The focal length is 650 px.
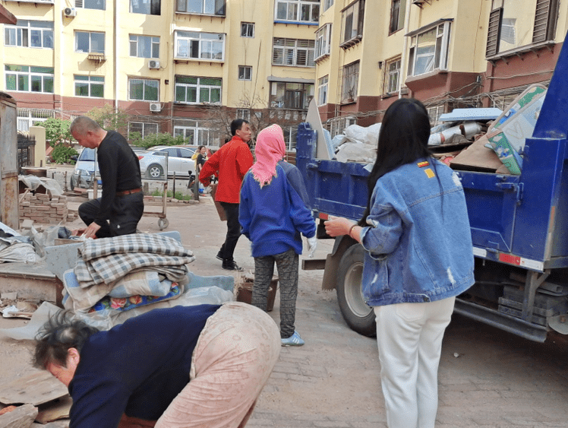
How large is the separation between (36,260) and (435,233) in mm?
4893

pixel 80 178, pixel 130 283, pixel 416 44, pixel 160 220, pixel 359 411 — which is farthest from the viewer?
pixel 416 44

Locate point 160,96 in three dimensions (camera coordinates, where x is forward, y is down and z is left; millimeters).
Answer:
(37524, -6763, 7144)

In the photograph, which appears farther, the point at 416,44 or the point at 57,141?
the point at 57,141

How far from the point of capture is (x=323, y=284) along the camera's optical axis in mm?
6978

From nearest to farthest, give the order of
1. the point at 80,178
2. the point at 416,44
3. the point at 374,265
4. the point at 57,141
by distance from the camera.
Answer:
1. the point at 374,265
2. the point at 80,178
3. the point at 416,44
4. the point at 57,141

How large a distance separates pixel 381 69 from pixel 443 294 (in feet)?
86.7

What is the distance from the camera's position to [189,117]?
3783cm

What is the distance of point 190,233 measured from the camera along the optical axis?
12.7 meters

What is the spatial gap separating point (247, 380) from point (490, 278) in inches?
131

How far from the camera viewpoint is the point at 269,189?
5.80 meters

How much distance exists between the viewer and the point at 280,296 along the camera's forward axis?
6.01 meters

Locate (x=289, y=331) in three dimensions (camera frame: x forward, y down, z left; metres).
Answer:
(5.97, 1.10, -0.05)

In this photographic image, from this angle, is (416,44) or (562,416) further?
(416,44)

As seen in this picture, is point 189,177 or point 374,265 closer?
point 374,265

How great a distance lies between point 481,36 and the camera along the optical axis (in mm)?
20530

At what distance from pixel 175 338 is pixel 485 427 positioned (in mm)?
2739

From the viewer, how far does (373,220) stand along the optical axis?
3479 millimetres

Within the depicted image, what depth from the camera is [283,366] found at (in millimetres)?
5385

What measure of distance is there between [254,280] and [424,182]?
316 cm

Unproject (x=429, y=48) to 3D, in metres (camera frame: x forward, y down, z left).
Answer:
(22.44, -5.47, -4.81)

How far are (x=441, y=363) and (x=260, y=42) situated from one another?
114 feet

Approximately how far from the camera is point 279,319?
6505 mm
